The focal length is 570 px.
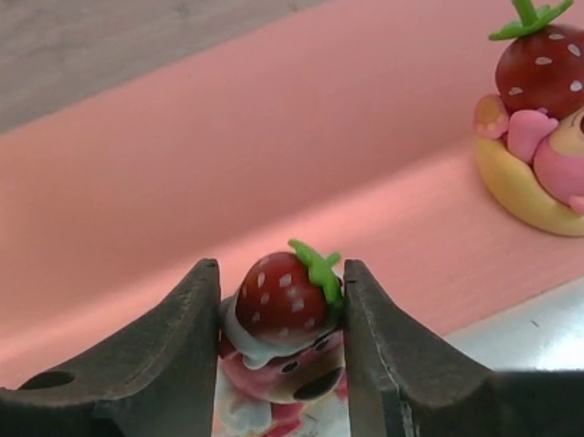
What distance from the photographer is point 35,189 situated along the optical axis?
0.813ft

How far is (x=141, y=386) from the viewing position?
0.246 feet

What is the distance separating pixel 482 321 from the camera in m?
0.186

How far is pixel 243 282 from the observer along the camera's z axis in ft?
0.460

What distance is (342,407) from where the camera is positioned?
0.686ft

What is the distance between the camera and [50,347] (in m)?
0.212

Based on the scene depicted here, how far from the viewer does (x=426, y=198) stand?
0.683 feet

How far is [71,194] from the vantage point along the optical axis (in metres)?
0.243

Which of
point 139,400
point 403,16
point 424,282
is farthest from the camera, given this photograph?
point 403,16

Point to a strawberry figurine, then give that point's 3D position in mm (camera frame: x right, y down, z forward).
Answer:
(279, 315), at (-3, 23, 133)

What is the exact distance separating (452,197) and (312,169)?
0.182 ft

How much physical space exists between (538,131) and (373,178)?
0.065 metres

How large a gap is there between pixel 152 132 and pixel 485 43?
0.490ft

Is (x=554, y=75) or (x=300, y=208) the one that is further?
(x=300, y=208)

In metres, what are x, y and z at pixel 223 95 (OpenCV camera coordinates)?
(-0.031, -0.055, 0.251)

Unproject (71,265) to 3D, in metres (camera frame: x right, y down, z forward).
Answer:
(-0.088, 0.019, 0.226)

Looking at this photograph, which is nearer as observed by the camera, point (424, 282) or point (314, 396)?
point (314, 396)

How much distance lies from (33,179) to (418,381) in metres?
0.223
